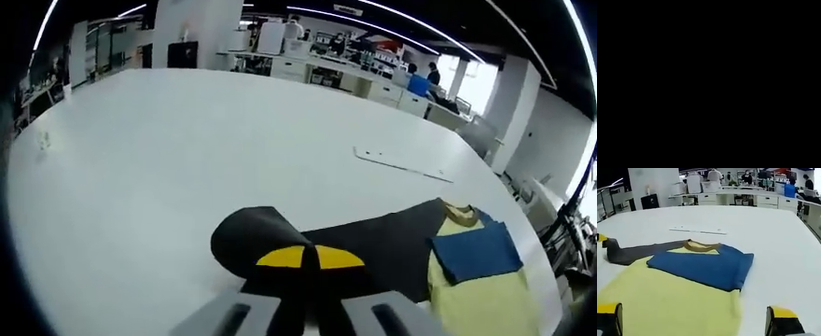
Measured from the camera, the thick white pillar near (x=652, y=170) is 238.5 cm away.
The camera depth at pixel (x=682, y=232) is 56.7 cm.
In this image, the depth of the yellow garment near (x=673, y=319) is roughly 20.3 cm.
In the depth comparison of pixel (x=642, y=193) and pixel (x=693, y=307), the closer one is pixel (x=693, y=307).
The z-distance from the camera to pixel (x=667, y=186) is 284.9 cm.
The range from the camera to pixel (x=691, y=212) is 88.1 cm.
The depth of pixel (x=698, y=273) is 30.9 cm.
